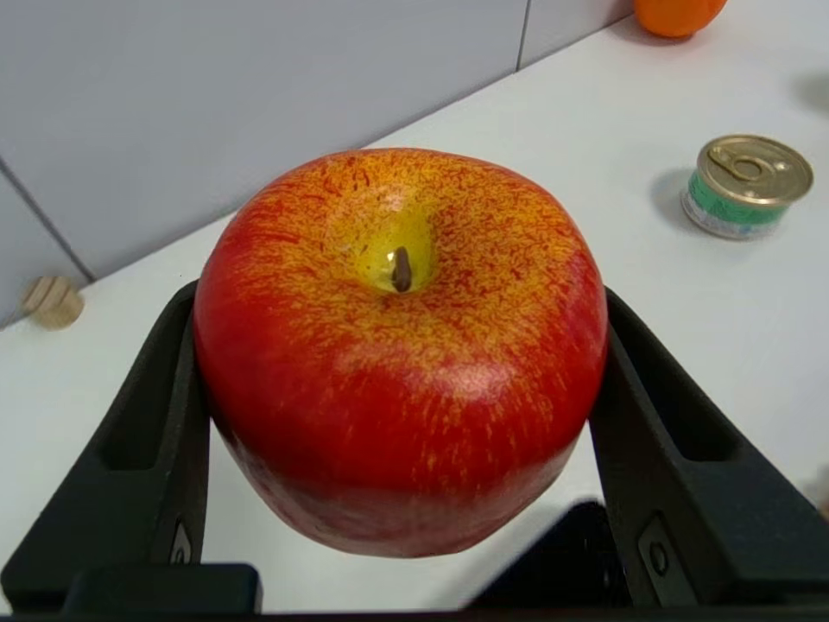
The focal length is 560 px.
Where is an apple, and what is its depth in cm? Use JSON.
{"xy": [399, 345], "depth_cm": 7.7}
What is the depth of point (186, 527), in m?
0.08
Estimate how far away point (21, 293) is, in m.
0.39
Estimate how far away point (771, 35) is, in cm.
50.0
